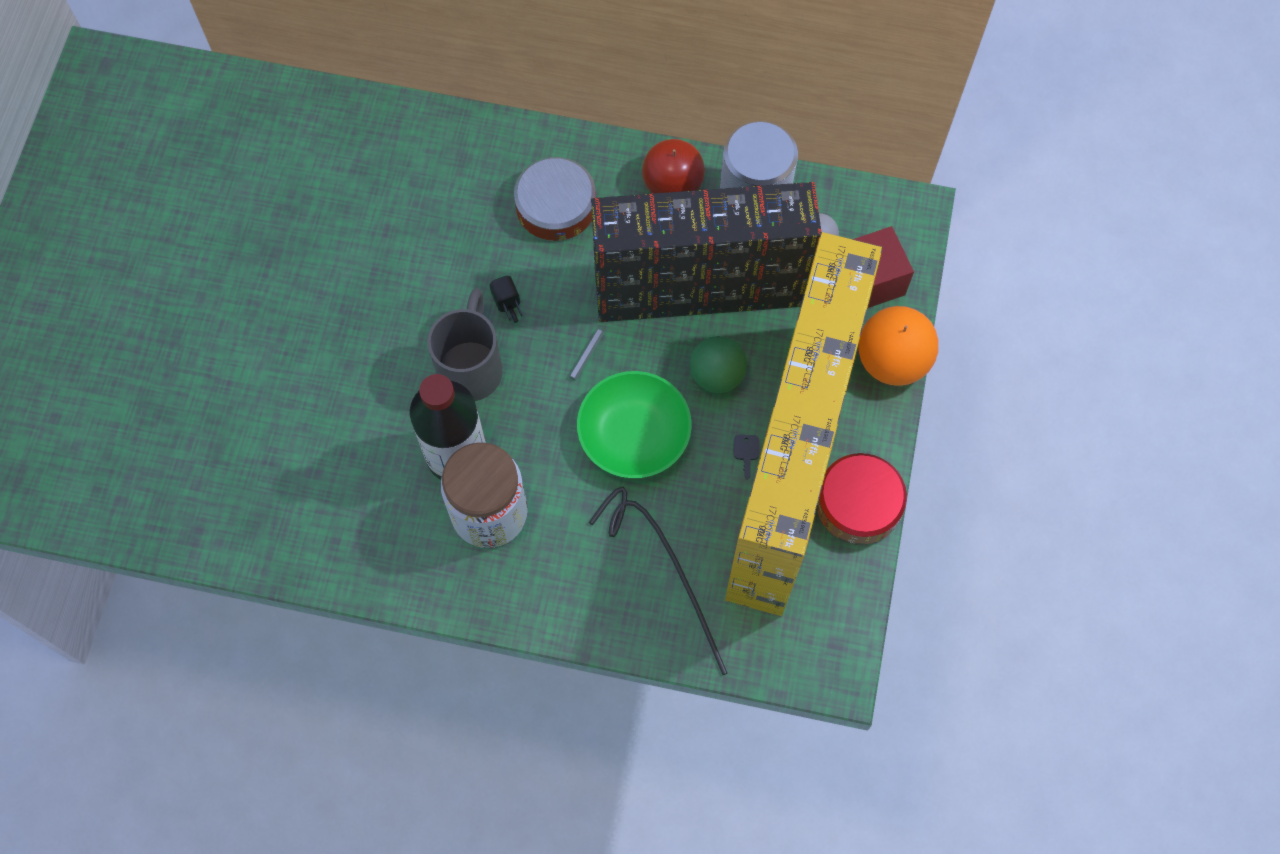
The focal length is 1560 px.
If I'm looking through this camera, how far away is the can at (861,498)?
(A) 1.50 m (B) 0.82 m
A
Of the mug at (467,348) and the spot at pixel (416,686), which one is farther from the camera?
(A) the spot at pixel (416,686) (B) the mug at (467,348)
A
distance camera the box at (704,250)
(A) 0.87 m (B) 1.48 m (C) 0.51 m
B
Between the spot at pixel (721,137) and the spot at pixel (813,286), which is further from where the shot was taken?
(A) the spot at pixel (721,137) (B) the spot at pixel (813,286)
A
Depth to the spot at pixel (1195,281), please.
(A) 2.33 m (B) 1.20 m
A
Find out if the spot at pixel (536,183) is farther than 3 m from the camera
(A) No (B) Yes
A
